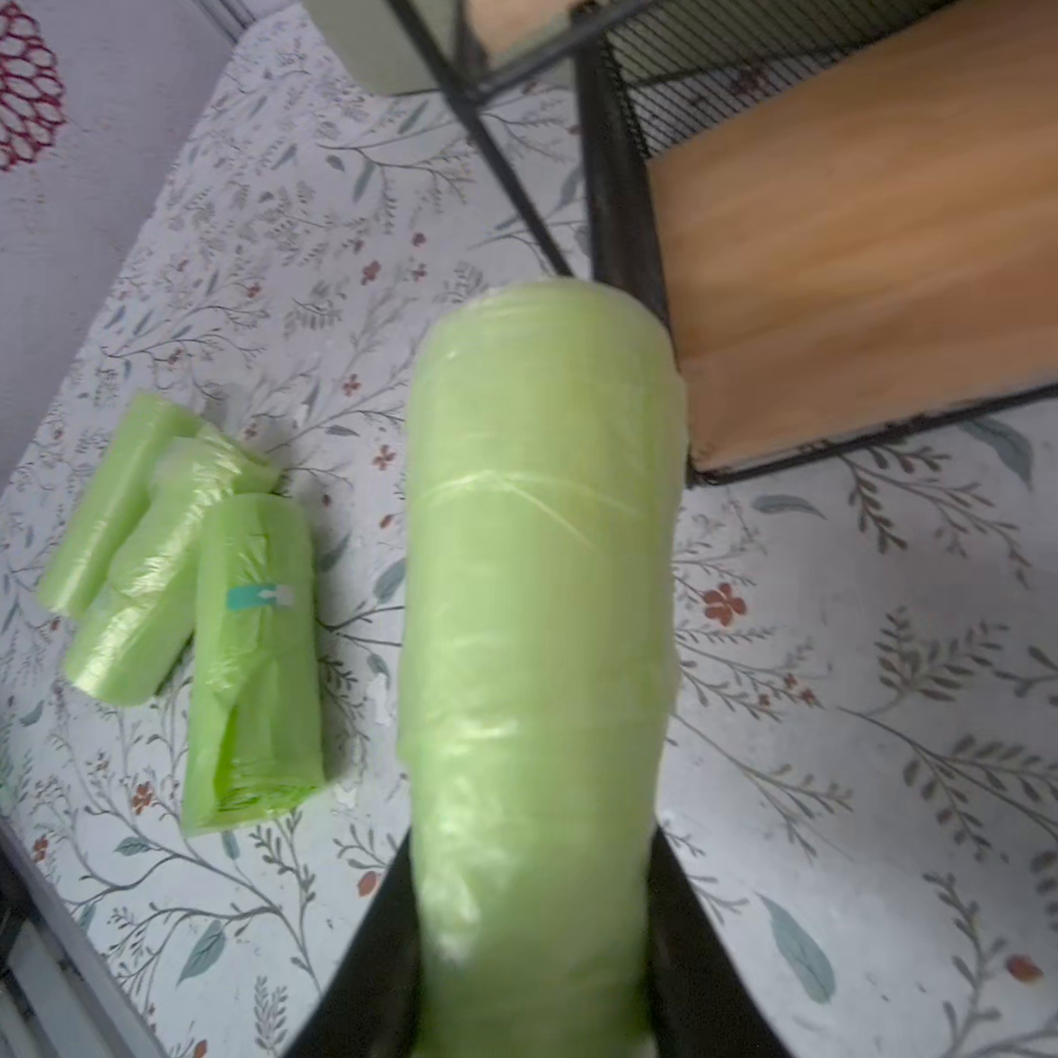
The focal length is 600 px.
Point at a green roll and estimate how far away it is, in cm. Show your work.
Location: (549, 390)
Edge pixels: (400, 666), (675, 673)
Size in the image = √((675 - 400)² + (673 - 666)²) = 275 px
Real size ≈ 3.8 cm
Depth = focal length × real size / size in the image = 600 × 3.8 / 275 = 8.3 cm
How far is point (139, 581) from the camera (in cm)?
32.4
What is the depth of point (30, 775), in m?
0.388
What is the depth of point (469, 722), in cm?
7.3
